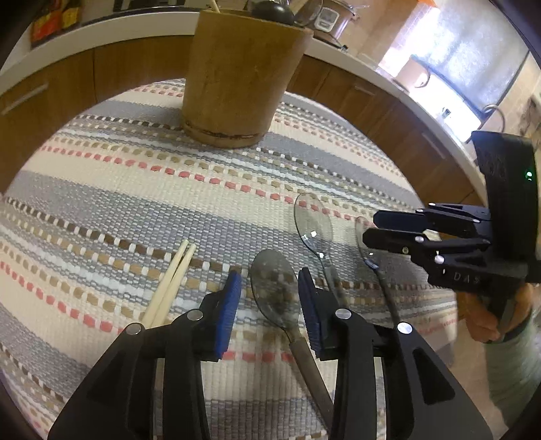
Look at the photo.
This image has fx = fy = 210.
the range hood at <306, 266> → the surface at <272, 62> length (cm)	can't see any range hood
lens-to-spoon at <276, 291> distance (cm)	14
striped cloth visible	yes
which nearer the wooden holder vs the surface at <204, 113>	wooden holder
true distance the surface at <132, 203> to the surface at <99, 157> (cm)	7
